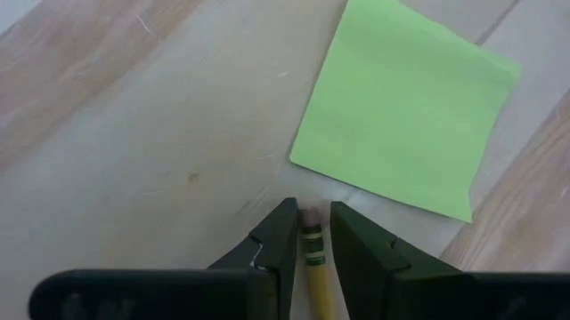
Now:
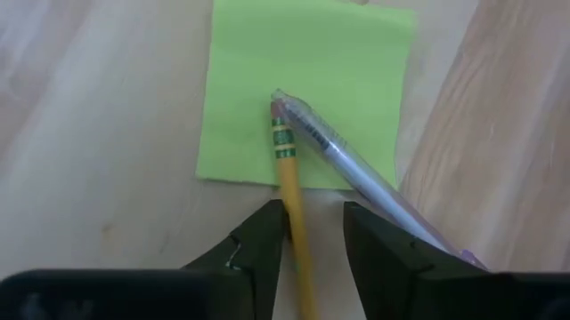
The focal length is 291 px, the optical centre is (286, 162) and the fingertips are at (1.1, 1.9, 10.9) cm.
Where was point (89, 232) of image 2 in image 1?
[177, 175]
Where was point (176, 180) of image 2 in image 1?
[270, 155]
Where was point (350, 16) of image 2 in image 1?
[466, 53]
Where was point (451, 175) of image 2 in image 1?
[516, 222]
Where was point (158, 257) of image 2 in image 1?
[233, 218]
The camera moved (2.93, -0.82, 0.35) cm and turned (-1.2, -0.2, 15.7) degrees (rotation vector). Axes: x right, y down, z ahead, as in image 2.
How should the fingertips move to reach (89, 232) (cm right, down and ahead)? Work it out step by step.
In image 1: (177, 175)
Lens distortion: small
Without the rotation = (177, 175) rotated by (1.2, 0.2, -15.7) degrees = (185, 198)
Shift in x = 185 − 89 = 96 px
Pixels from centre = 185 − 286 = -101 px
Depth = (focal length × move right − pixels from centre × move ahead) ÷ shift = (291 × 2.93 − (-101) × 0.35) ÷ 96 = (852.63 − (-35.35)) ÷ 96 = 887.98 ÷ 96 = 9.2 cm
Right of the camera ≈ -6.4 cm
Down from the camera ≈ 2.3 cm
From the fingertips = (right, down, depth) − fingertips = (-6.4, 2.3, 9.2) − (1.1, 1.9, 10.9) = (-7.5, 0.4, -1.7) cm
Between the fingers? no
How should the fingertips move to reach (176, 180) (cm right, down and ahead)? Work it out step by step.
In image 1: (270, 155)
Lens distortion: small
Without the rotation = (270, 155) rotated by (1.2, 0.2, -15.7) degrees = (269, 153)
Shift in x = 269 − 176 = 93 px
Pixels from centre = 269 − 286 = -17 px
Depth = (focal length × move right − pixels from centre × move ahead) ÷ shift = (291 × 2.93 − (-17) × 0.35) ÷ 93 = (852.63 − (-5.95)) ÷ 93 = 858.58 ÷ 93 = 9.2 cm
Right of the camera = (x − centre x) × depth ÷ focal length = (176 − 286) × 9.2 ÷ 291 = -3.5 cm
Down from the camera = (y − centre y) × depth ÷ focal length = (180 − 162) × 9.2 ÷ 291 = 0.6 cm
From the fingertips = (right, down, depth) − fingertips = (-3.5, 0.6, 9.2) − (1.1, 1.9, 10.9) = (-4.6, -1.3, -1.7) cm
Between the fingers? maybe
